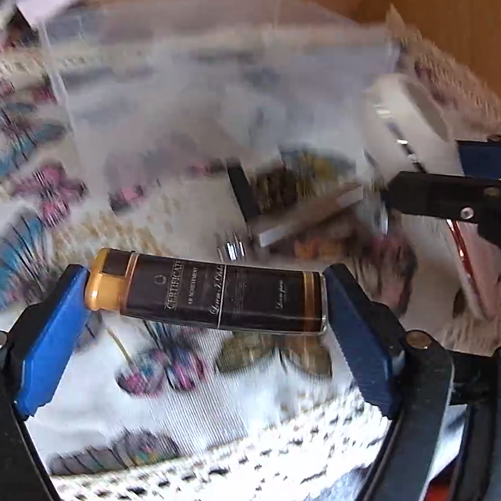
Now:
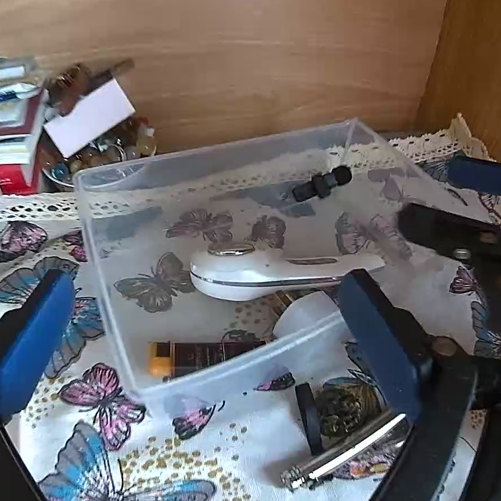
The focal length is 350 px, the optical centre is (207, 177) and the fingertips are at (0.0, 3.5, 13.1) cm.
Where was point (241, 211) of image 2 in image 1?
[185, 71]
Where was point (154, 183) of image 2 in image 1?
[106, 41]
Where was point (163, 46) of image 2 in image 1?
out of view
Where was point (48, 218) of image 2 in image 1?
[15, 73]
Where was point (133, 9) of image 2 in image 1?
out of view
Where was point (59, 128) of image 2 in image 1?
[28, 2]
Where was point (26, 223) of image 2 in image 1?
out of view
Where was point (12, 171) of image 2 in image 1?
out of view
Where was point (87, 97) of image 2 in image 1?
out of view
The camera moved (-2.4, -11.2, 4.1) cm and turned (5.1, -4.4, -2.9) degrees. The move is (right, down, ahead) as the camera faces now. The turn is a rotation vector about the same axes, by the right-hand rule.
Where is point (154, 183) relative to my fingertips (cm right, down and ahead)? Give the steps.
In image 1: (106, 41)
Lens distortion: too large to triangulate
Depth by eye ≈ 28.5 cm
Right of the camera = (x − centre x) × depth / focal length = (154 − 207) × 28.5 / 350 = -4.3 cm
Down from the camera = (y − centre y) × depth / focal length = (183 − 177) × 28.5 / 350 = 0.5 cm
From the fingertips = (right, down, depth) − fingertips = (-4.3, 0.5, 28.5) − (0.0, 3.5, 13.1) = (-4.3, -3.0, 15.4) cm
Between the fingers? no
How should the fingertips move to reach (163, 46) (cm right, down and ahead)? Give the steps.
In image 1: out of view, so can't triangulate
Depth by eye ≈ 32.5 cm
Right of the camera ≈ -4.3 cm
Down from the camera ≈ -12.9 cm
From the fingertips = (right, down, depth) − fingertips = (-4.3, -12.9, 32.5) − (0.0, 3.5, 13.1) = (-4.3, -16.4, 19.4) cm
Between the fingers? no
